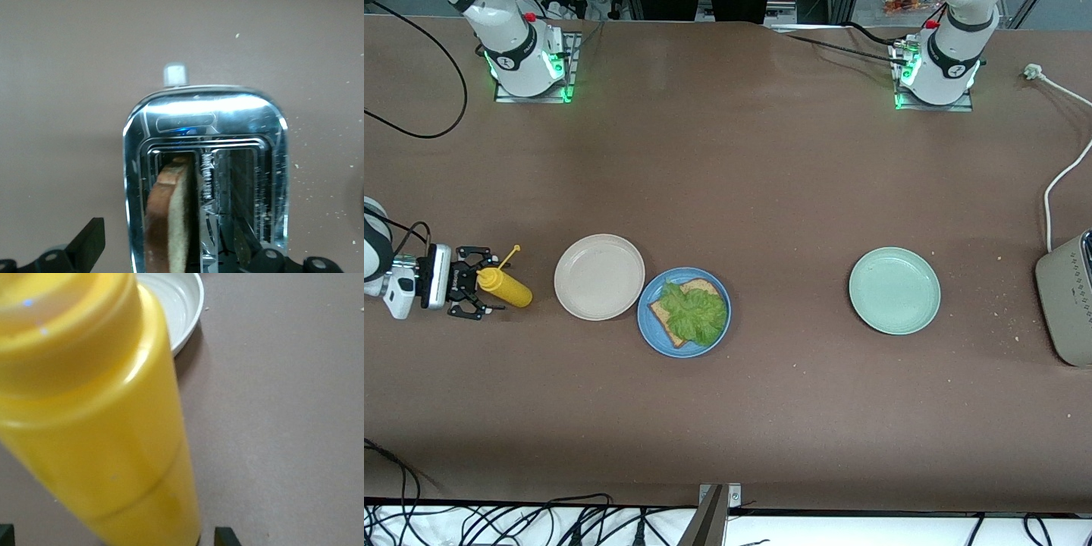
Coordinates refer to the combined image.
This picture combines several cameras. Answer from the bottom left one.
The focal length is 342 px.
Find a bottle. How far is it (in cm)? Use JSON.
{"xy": [75, 390], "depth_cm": 6.0}
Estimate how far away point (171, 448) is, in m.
0.090
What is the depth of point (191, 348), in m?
0.261
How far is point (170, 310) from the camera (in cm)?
28.1
